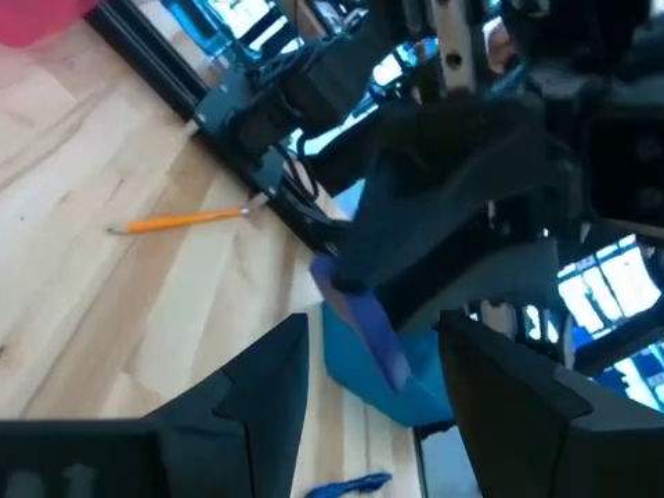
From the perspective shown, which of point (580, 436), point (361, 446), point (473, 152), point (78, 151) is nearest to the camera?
point (580, 436)

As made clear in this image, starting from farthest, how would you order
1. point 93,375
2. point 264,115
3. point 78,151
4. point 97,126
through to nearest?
point 264,115 > point 97,126 > point 78,151 > point 93,375

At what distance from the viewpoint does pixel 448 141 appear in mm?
148

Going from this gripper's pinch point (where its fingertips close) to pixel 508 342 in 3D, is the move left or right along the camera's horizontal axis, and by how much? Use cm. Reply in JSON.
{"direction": "right", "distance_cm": 2.4}

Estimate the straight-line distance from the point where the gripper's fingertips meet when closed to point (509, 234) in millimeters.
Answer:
70

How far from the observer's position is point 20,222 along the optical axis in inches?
10.18

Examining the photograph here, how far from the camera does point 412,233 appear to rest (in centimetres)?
11.9

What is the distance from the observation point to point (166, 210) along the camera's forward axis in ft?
1.228

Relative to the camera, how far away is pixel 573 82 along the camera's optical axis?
6.12 inches

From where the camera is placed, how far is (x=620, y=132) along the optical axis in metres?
0.148

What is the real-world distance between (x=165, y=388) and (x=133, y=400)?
25 mm

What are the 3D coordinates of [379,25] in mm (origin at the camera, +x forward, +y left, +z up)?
(436, -46, 218)

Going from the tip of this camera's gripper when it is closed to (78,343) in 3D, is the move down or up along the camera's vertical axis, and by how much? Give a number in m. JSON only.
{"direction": "down", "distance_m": 0.033}

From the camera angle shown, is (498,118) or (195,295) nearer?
(498,118)

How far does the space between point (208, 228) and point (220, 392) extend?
36.1 centimetres

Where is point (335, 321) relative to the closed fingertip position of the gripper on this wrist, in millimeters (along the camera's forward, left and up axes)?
(374, 6, -58)

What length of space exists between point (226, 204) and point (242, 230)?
0.103ft

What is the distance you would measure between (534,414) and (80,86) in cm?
41.4

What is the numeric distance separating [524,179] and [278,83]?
372 mm

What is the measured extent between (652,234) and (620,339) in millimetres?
677

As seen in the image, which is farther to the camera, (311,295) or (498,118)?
(311,295)

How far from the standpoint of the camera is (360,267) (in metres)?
0.112

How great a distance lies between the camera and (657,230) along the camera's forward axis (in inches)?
5.93

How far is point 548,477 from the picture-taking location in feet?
0.202

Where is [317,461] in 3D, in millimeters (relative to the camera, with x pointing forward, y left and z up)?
(368, 12, -176)

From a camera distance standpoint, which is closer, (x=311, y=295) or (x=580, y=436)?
(x=580, y=436)

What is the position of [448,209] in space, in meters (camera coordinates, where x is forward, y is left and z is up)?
(0.124, -0.032, 0.011)
